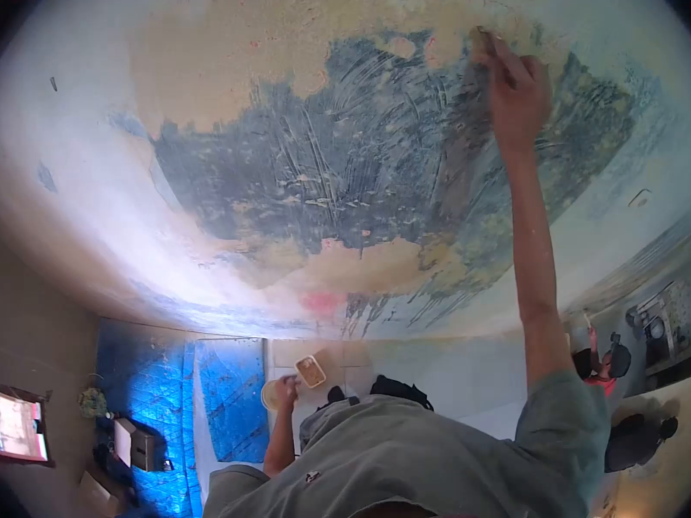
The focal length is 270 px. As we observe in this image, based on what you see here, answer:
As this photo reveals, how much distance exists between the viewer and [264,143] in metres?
0.357

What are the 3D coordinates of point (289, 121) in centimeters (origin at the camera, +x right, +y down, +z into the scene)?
(-7.8, -19.0, 32.6)

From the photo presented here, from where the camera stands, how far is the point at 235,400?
49.71 inches

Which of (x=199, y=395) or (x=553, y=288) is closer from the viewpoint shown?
(x=553, y=288)

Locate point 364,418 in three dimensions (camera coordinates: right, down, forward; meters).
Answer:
(0.033, 0.290, 0.422)

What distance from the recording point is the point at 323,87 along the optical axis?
28.3 centimetres

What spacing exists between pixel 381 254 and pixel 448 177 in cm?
27.9

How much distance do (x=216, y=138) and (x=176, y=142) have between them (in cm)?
7.4

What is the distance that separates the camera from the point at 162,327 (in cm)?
142.9

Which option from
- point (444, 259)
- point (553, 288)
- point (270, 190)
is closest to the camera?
point (553, 288)

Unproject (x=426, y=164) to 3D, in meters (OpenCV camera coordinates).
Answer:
(0.129, -0.154, 0.396)

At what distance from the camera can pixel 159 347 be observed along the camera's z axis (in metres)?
1.360

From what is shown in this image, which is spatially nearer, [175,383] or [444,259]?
[444,259]

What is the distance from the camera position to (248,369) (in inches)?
53.49

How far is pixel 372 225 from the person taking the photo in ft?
1.785

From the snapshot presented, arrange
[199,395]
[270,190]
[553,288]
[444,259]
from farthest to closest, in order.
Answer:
[199,395], [444,259], [270,190], [553,288]

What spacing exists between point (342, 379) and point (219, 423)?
0.792m

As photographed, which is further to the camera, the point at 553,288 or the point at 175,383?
the point at 175,383

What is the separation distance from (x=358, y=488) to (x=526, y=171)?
0.393m

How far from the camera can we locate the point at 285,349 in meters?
1.442

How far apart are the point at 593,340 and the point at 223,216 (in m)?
2.054

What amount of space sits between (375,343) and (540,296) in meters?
1.276

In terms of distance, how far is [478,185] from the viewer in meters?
0.429
